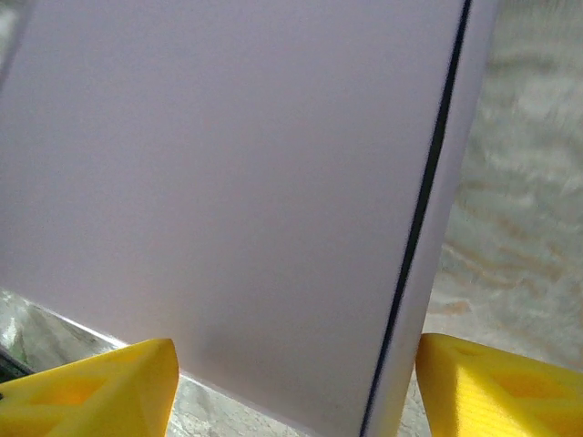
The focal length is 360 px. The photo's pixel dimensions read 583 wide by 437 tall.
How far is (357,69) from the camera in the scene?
0.345 feet

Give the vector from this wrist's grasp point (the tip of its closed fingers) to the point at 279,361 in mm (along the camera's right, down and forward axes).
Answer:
(-5, 5, 6)

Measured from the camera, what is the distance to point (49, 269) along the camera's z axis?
13.7 centimetres

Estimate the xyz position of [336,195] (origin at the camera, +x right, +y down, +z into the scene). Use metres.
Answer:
(0.012, -0.007, 0.101)

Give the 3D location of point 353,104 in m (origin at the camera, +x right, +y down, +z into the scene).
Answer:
(0.018, -0.033, 0.104)

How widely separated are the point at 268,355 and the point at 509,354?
0.060 metres

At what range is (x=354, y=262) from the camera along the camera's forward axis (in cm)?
9.6

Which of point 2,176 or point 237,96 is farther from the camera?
point 2,176

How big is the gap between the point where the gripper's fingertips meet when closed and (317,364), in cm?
0.7

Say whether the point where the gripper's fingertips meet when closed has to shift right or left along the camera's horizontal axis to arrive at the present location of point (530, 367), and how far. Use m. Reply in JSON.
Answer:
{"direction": "right", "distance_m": 0.047}

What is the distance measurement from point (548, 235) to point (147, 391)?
0.142 meters

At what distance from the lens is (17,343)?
354mm

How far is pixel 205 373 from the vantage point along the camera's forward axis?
0.107m

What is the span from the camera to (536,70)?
0.124 m

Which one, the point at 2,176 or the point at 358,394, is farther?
the point at 2,176

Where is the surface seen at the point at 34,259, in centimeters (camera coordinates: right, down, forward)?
(-10.3, 1.6, 14.1)

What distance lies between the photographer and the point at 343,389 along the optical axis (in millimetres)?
93

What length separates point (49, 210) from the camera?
141 millimetres

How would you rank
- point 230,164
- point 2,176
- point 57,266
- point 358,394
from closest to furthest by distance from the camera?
point 358,394 < point 230,164 < point 57,266 < point 2,176

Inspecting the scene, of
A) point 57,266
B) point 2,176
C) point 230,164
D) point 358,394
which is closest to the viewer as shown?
point 358,394

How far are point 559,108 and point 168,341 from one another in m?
0.147

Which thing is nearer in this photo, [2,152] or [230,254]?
[230,254]

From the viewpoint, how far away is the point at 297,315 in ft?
0.326

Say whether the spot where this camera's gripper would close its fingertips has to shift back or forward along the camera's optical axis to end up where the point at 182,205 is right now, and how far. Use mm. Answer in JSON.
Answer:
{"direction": "forward", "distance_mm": 25}

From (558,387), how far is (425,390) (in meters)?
0.031

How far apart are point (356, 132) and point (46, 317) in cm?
34.3

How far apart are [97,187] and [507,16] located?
16.2 cm
